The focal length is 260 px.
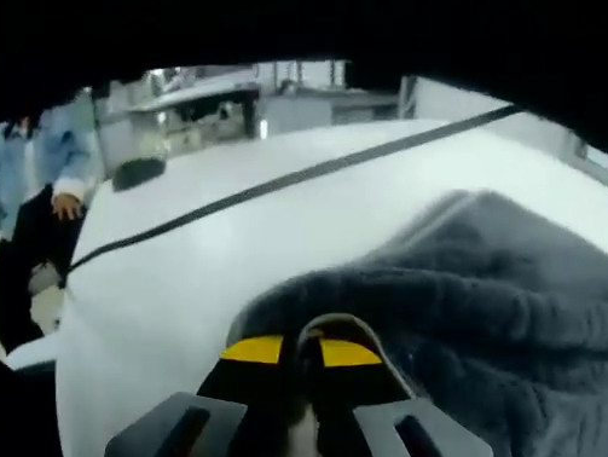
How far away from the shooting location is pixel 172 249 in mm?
201

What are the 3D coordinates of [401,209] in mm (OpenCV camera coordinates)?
(101, -19, 251)

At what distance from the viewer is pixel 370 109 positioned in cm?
226.6

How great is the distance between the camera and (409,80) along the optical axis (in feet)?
7.139

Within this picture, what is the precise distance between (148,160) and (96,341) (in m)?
0.345

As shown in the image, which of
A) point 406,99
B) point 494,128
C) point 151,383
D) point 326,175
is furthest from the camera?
point 406,99

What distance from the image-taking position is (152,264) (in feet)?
0.600

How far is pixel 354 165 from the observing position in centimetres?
36.8

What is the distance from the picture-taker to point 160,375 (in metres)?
0.106

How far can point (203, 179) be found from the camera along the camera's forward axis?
13.21 inches

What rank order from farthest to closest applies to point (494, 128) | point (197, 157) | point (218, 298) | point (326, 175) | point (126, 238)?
point (494, 128) → point (197, 157) → point (326, 175) → point (126, 238) → point (218, 298)

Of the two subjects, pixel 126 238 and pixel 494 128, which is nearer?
pixel 126 238

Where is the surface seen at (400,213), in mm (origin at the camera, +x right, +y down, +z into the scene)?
(97, -15, 246)

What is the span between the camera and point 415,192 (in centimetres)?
28.6

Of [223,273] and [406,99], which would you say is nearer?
[223,273]

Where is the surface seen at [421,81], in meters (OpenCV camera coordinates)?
(1.233, -1.500, 2.141)

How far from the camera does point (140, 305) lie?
14.6 centimetres

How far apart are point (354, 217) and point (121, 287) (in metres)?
0.214

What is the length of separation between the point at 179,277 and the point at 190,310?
0.036 meters

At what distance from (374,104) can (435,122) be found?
1.669 m

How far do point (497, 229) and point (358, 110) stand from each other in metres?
2.315

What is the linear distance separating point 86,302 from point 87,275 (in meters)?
0.039

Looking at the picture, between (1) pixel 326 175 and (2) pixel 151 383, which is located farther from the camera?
(1) pixel 326 175
